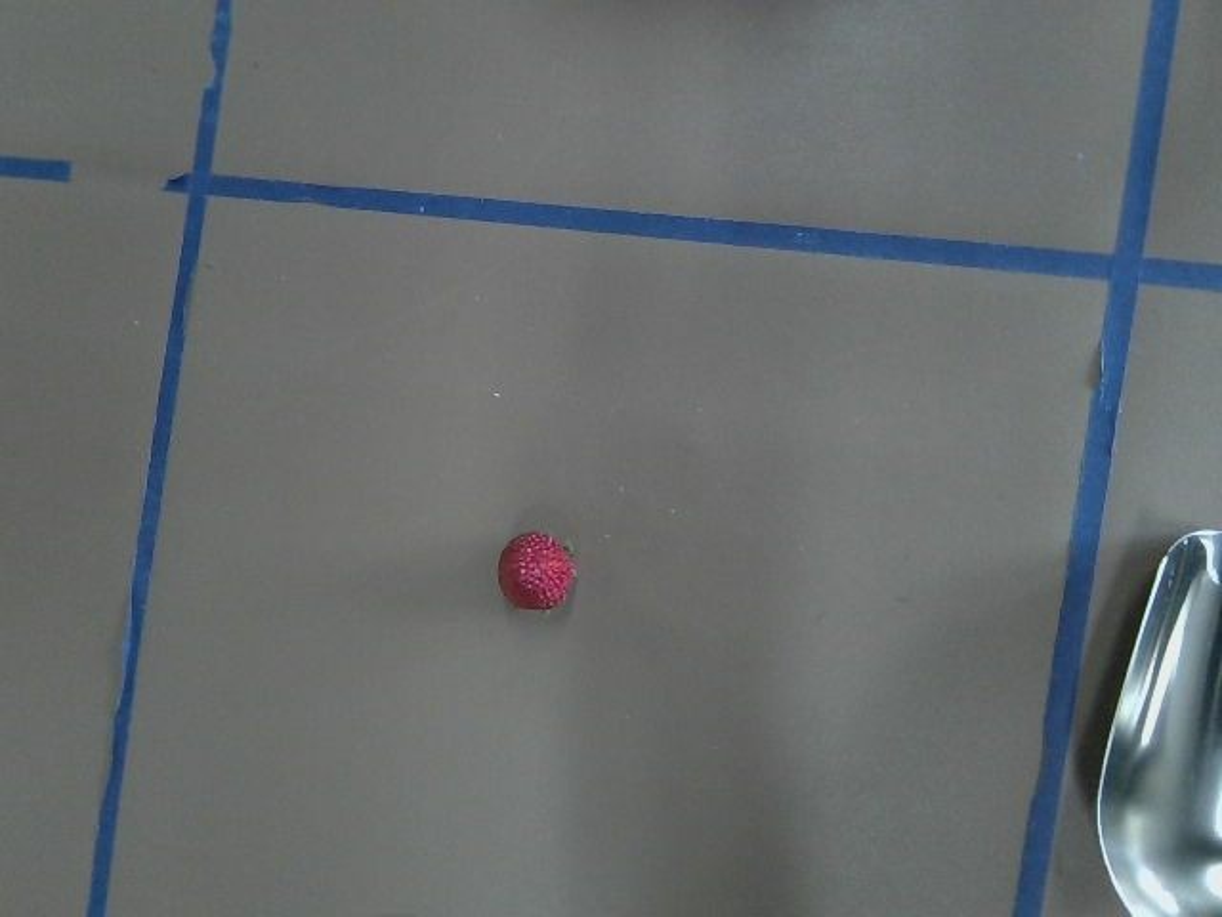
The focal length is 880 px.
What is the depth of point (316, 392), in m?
0.399
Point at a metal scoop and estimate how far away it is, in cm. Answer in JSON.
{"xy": [1165, 746], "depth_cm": 31.9}
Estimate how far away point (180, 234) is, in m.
0.414
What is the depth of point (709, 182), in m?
0.367
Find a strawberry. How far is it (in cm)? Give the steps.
Position in the image: (539, 570)
Edge pixels: (497, 571), (575, 571)
Span in pixels = 575 - 497 = 78 px
Real span ≈ 3.2 cm
Distance = focal length × real span / span in pixels = 880 × 3.2 / 78 = 36.1 cm
